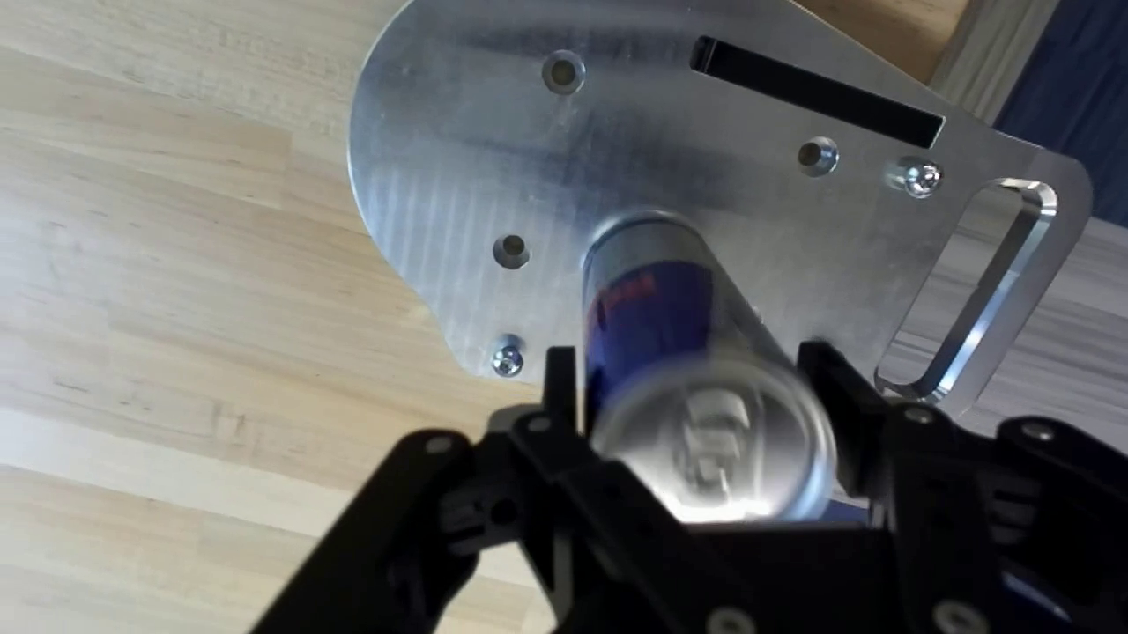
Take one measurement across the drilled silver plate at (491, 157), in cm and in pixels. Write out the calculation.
Actual size ≈ 28.6 cm
Opposite edges: (351, 170), (1085, 218)
Apparent size = √((1085 − 351)² + (218 − 170)²) = 736 px
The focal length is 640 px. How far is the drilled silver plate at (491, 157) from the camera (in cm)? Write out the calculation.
Distance = focal length × actual size ÷ apparent size = 640 × 28.6 ÷ 736 = 24.9 cm
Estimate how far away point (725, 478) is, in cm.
12.8
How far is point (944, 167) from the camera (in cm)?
24.4
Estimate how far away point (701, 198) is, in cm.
24.9
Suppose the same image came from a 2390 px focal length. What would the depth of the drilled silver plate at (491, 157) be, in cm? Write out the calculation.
Distance = focal length × actual size ÷ apparent size = 2390 × 28.6 ÷ 736 = 92.9 cm
